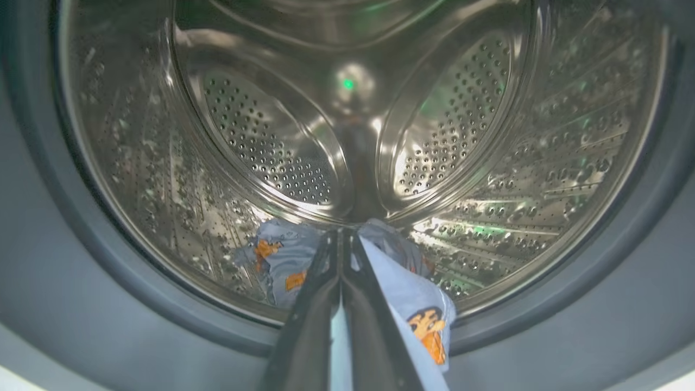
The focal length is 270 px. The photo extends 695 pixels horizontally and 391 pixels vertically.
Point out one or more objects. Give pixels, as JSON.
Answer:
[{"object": "grey gasket", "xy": [55, 260]}]

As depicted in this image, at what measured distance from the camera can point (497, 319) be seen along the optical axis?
0.182 meters
